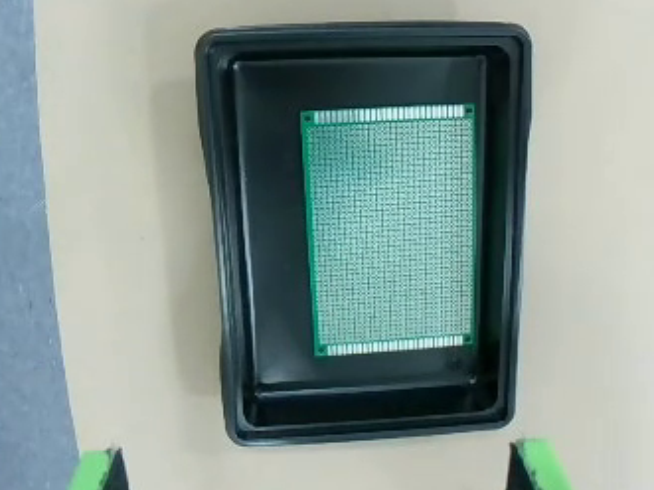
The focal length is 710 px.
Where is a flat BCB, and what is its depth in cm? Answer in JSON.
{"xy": [388, 232], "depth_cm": 33.0}
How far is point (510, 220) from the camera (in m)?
0.302
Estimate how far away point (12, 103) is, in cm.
113.3
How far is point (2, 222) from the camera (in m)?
1.193
